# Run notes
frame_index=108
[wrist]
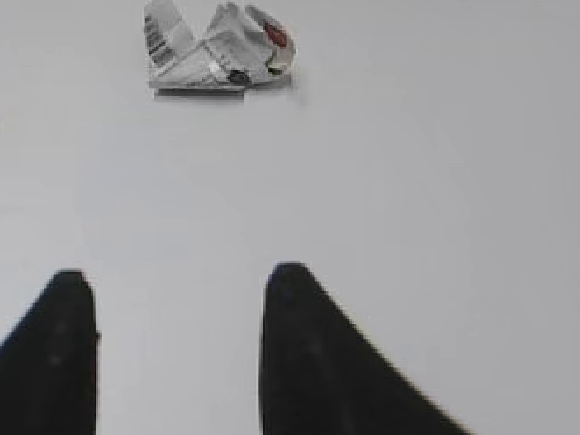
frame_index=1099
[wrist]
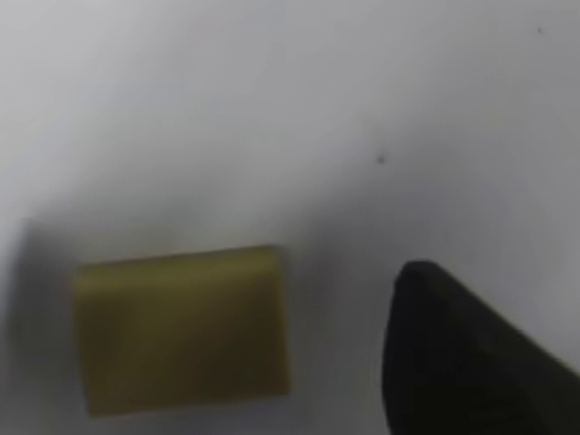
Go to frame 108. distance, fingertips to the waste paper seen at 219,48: 13 inches.
